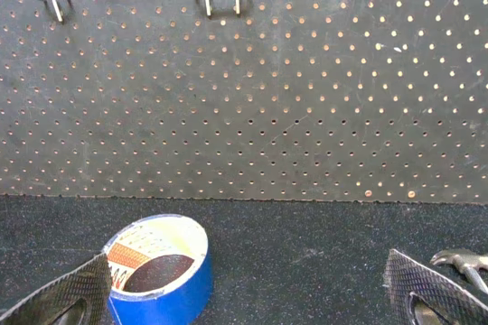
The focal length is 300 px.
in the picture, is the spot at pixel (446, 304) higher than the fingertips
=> No.
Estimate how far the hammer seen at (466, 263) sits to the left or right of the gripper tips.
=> Right: 19.3 cm.
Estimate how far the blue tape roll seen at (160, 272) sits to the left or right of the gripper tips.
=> Left: 8.7 cm.
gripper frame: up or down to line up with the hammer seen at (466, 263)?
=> Down.
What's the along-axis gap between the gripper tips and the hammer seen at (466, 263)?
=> 12.0 cm.
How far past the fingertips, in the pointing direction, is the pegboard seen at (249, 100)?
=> 24.0 cm.
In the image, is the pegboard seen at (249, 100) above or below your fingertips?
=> Above.
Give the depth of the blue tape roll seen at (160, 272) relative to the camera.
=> 28.4 cm.
